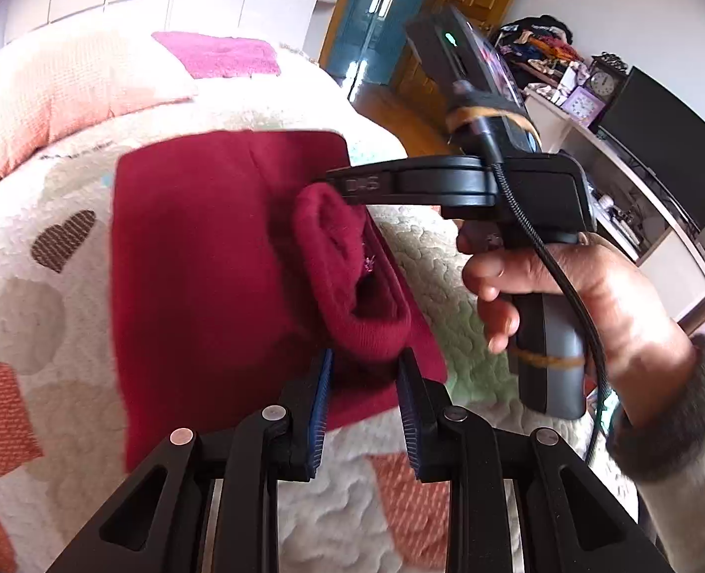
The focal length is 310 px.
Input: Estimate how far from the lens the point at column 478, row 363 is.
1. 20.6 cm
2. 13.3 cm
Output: 1. 20.6 cm
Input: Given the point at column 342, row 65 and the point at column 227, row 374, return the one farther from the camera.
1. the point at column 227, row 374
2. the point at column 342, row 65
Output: 2. the point at column 342, row 65
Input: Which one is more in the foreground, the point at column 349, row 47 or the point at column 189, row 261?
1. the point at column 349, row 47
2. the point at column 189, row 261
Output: 2. the point at column 189, row 261
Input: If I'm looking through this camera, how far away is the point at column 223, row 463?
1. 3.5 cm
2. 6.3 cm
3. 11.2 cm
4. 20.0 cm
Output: 2. 6.3 cm
